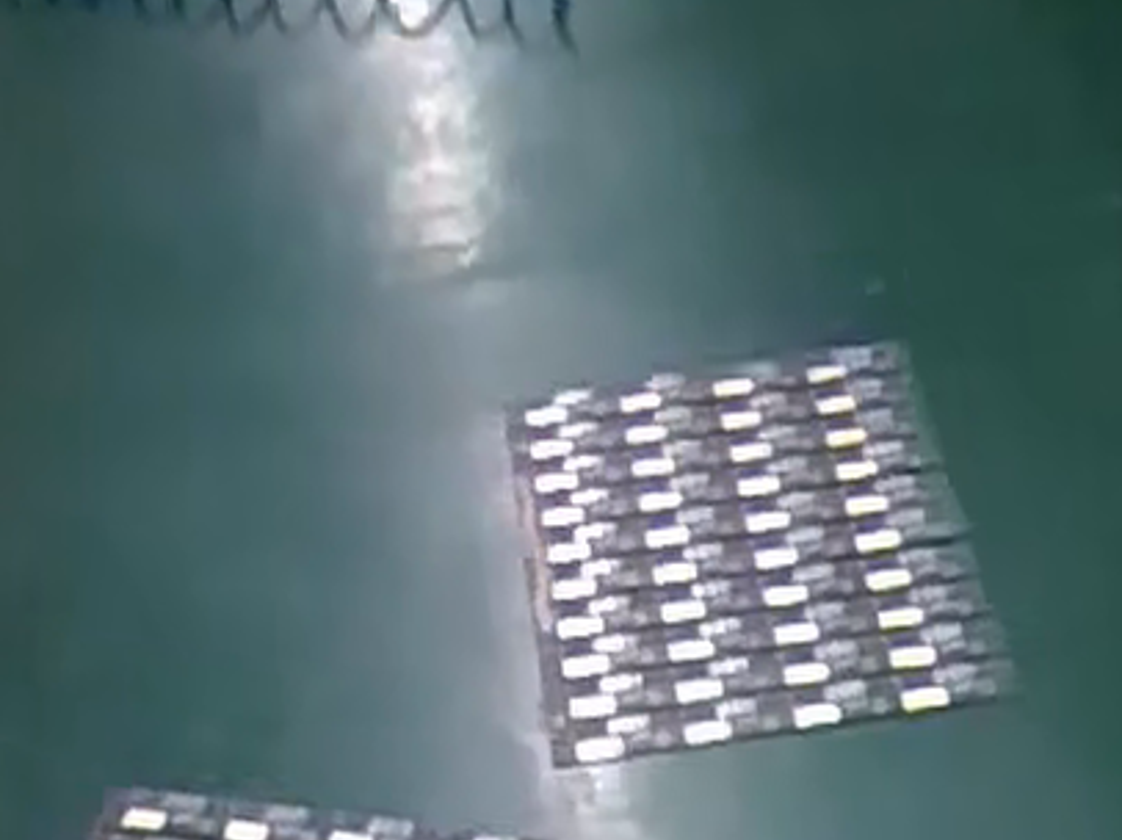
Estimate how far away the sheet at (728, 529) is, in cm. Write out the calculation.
Edges: (529, 592), (965, 522)
True span ≈ 8.7 cm
Span in the image = √((965 - 529)² + (592 - 522)²) = 442 px
Focal length ≈ 2200 px
Distance from the camera = focal length · true span / span in the image = 2200 · 8.7 / 442 = 43.3 cm
